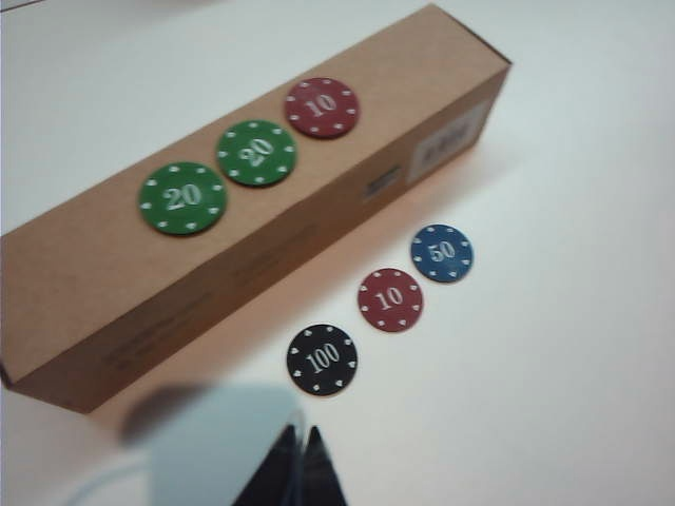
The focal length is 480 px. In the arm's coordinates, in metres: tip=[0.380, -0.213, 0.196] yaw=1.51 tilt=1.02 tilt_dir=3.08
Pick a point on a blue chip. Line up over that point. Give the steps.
Blue chip: pixel (442, 254)
Where the gripper would land: (320, 492)
Offset right in the image ≈ 0.068 m
Offset up in the image ≈ 0.130 m
Image right, in the arm's axes = (cos(yaw), sin(yaw)) = (cos(1.51), sin(1.51)) = (0.061, 0.998)
Image up, in the arm's axes = (-sin(yaw), cos(yaw)) = (-0.998, 0.061)
Move = offset right × image right + offset up × image up = 0.068 × (0.061, 0.998) + 0.130 × (-0.998, 0.061) = (-0.126, 0.076) m
New position = tip + move = (0.380, -0.213) + (-0.126, 0.076) = (0.254, -0.137) m
Length of the move = √((-0.126)² + 0.076²) = 0.147 m
Lined up already (within 0.02 m)? 0.147 ≥ 0.02, so no
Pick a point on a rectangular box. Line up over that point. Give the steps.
Rectangular box: pixel (107, 274)
Where the gripper would land: (320, 492)
Offset right in the image ≈ -0.091 m
Offset up in the image ≈ 0.077 m
Image right, in the arm's axes = (cos(yaw), sin(yaw)) = (cos(1.51), sin(1.51)) = (0.061, 0.998)
Image up, in the arm's axes = (-sin(yaw), cos(yaw)) = (-0.998, 0.061)
Move = offset right × image right + offset up × image up = -0.091 × (0.061, 0.998) + 0.077 × (-0.998, 0.061) = (-0.082, -0.086) m
New position = tip + move = (0.380, -0.213) + (-0.082, -0.086) = (0.298, -0.299) m
Length of the move = √((-0.082)² + (-0.086)²) = 0.119 m
Lined up already (within 0.02 m)? 0.119 ≥ 0.02, so no
